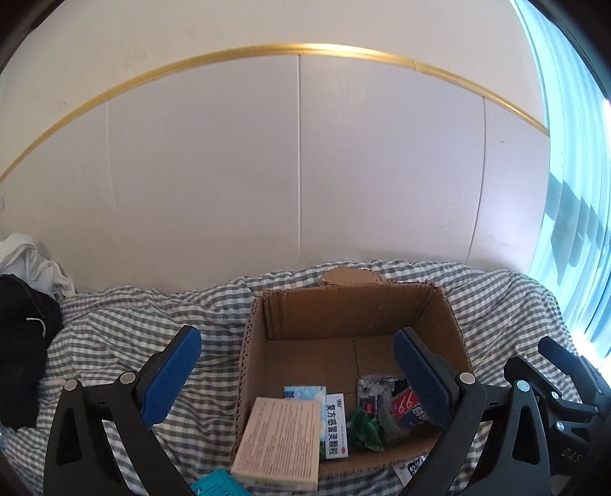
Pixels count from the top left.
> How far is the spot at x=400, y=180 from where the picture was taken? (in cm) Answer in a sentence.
The depth is 38.0 cm.
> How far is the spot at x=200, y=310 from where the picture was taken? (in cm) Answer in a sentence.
The depth is 37.0 cm.
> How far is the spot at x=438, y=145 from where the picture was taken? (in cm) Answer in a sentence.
The depth is 34.7 cm.
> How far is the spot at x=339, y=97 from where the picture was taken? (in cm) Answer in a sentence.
The depth is 31.6 cm.
